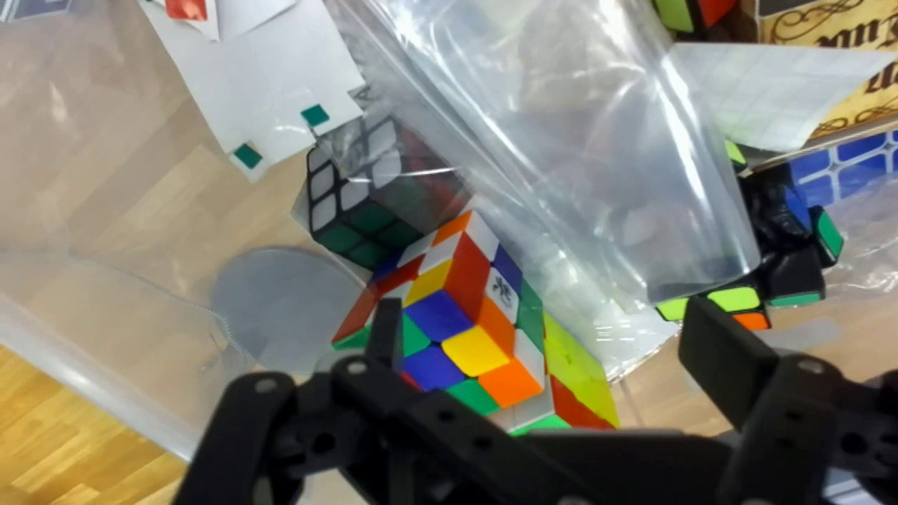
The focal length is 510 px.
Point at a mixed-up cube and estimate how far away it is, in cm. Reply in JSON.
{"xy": [475, 348], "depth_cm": 18.0}
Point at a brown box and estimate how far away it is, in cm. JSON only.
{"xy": [824, 23], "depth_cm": 15.9}
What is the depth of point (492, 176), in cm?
20.5
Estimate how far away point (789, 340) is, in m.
0.215
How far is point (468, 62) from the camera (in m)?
0.184
